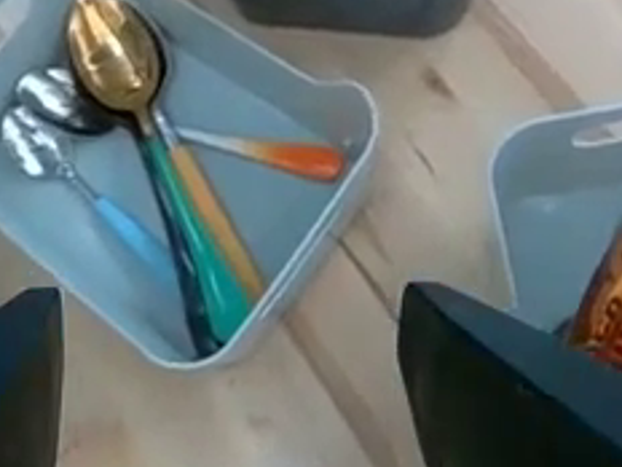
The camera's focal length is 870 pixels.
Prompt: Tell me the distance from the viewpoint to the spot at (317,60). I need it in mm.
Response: 454 millimeters.

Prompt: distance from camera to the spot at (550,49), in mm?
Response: 444 millimeters.

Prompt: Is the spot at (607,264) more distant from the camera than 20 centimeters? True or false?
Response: True.

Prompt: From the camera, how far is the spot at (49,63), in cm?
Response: 44.7 centimeters.

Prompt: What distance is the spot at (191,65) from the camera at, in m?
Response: 0.456 meters.

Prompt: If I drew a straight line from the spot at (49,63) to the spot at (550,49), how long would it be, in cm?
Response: 25.3 centimeters.

